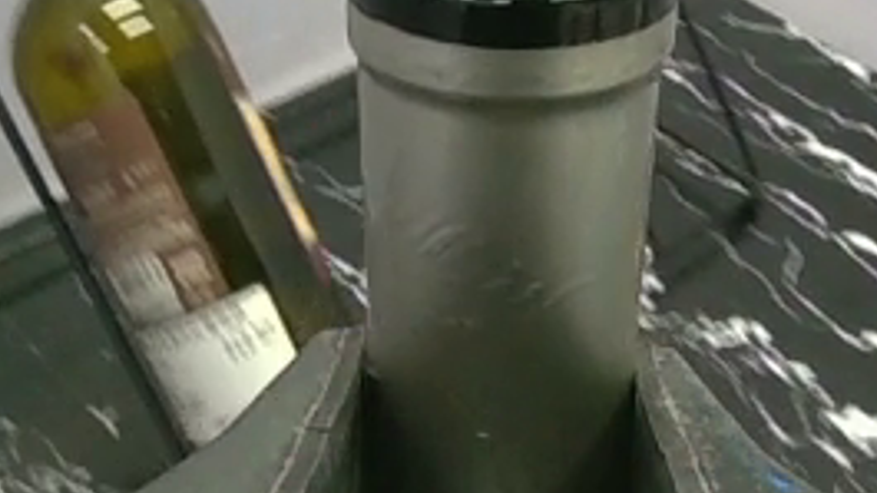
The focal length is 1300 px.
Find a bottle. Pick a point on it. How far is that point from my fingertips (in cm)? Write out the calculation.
Where the fingertips would meet: at (502, 371), depth ≈ 14.9 cm
Bottle: at (186, 203), depth ≈ 44.3 cm
Forward = object depth - fingertip depth = 44.3 - 14.9 = 29.4 cm
Right of the fingertips ≈ -11.1 cm
Down from the fingertips ≈ -2.1 cm
Straight-line distance = √(forward² + right² + down²) = √(29.4² + (-11.1)² + (-2.1)²) = 31.5 cm
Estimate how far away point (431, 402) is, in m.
0.123
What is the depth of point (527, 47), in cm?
10.4
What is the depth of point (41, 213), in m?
0.619
